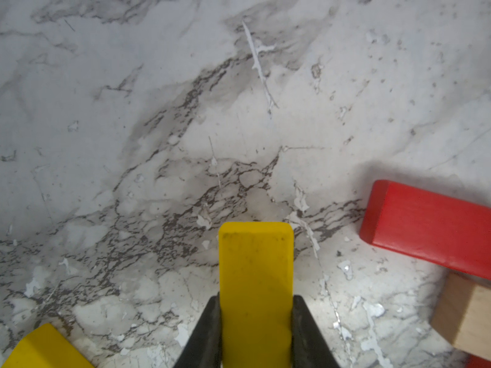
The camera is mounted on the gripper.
**Question:** Where's the red bar at <459, 234> relative to the claw, left or right? Use a full sentence.
**Answer:** Compared with the jaws, the red bar at <459, 234> is off to the right.

**Question:** In the wrist cam view, is the yellow bar at <254, 244> up or down from where the gripper points, and by how much? Use a full sentence.
**Answer:** The up/down move of the end effector in its own frame that lines it up with the yellow bar at <254, 244> is 3.4 centimeters up.

**Question:** So how far away from us is the yellow bar at <254, 244> in this picture? Use a full sentence.
**Answer:** The yellow bar at <254, 244> is at a depth of 7.9 centimeters.

**Question:** Should the arm shift up or down, in the image from its camera, to be aimed at the red bar at <459, 234>? Use a full sentence.
**Answer:** To point right at the red bar at <459, 234>, the image-frame shift for the gripper is up.

**Question:** i need the depth for the red bar at <459, 234>
Use a full sentence.
**Answer:** The estimated depth of the red bar at <459, 234> from the camera is 9.3 centimeters.

